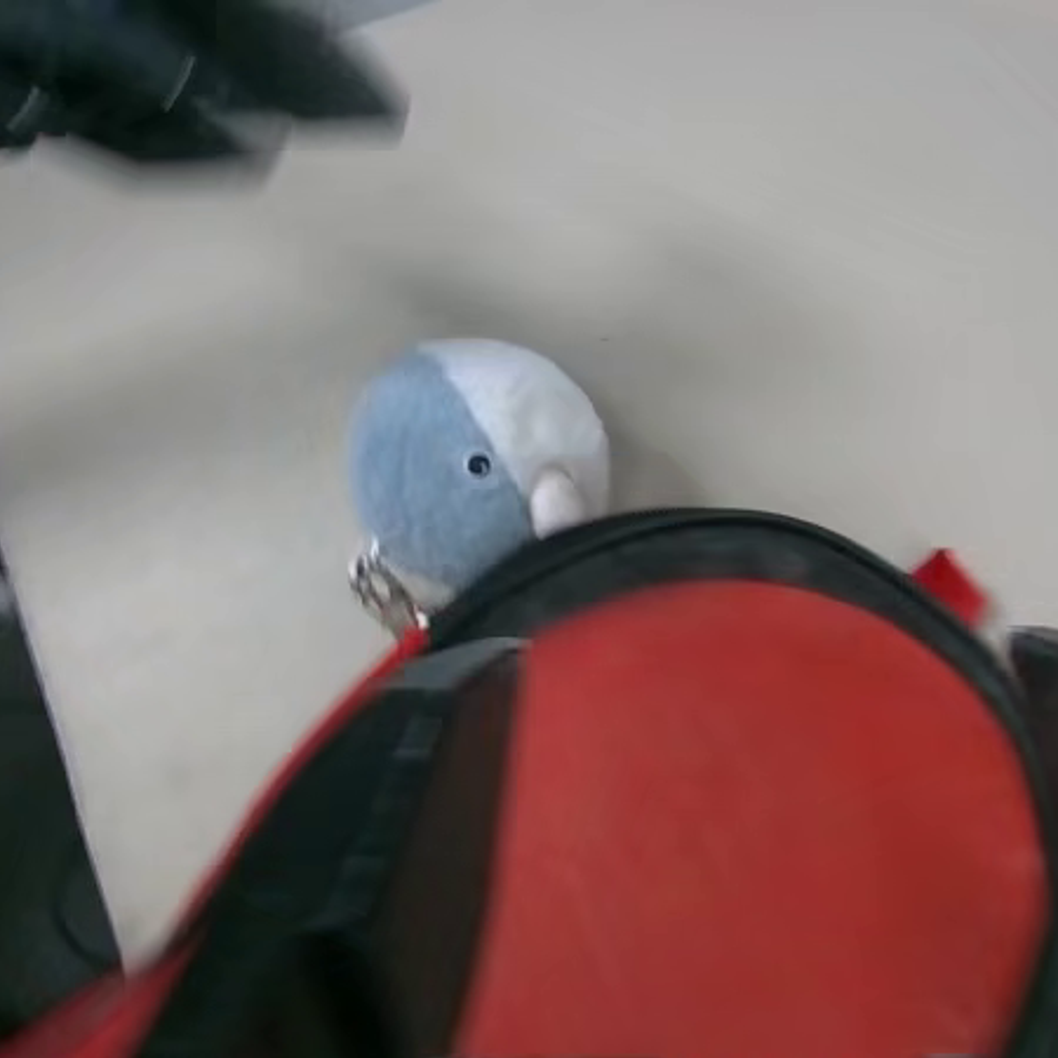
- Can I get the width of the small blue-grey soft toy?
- 0.067 m.
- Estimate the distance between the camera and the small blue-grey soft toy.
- 0.234 m.
